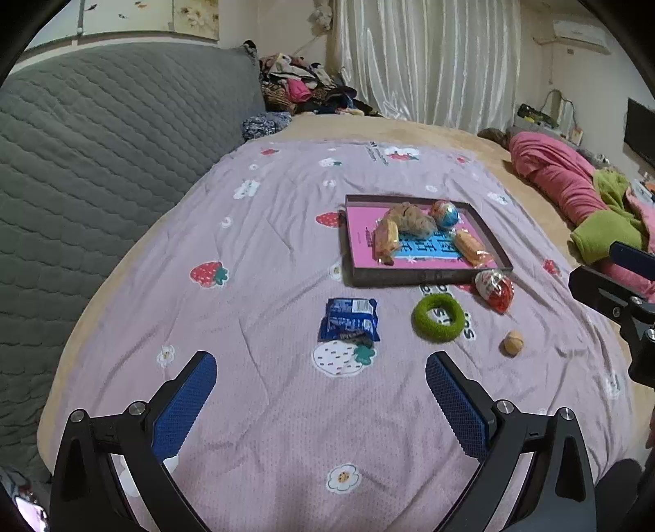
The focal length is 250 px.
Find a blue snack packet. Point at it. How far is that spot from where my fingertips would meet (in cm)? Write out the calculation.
Where the fingertips would meet: pixel (323, 346), depth ≈ 13.1 cm
Blue snack packet: pixel (348, 318), depth ≈ 31.7 cm
Ahead = object depth - fingertip depth = 31.7 - 13.1 = 18.6 cm
Right of the fingertips ≈ 3.2 cm
Down from the fingertips ≈ 1.3 cm
Straight-line distance = √(ahead² + right² + down²) = √(18.6² + 3.2² + 1.3²) = 18.9 cm
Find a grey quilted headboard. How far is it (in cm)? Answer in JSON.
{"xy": [164, 98], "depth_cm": 51.6}
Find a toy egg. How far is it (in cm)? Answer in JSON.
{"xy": [444, 213], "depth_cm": 46.4}
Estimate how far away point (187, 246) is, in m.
0.438
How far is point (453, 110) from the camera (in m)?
2.063
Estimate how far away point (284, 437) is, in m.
0.227
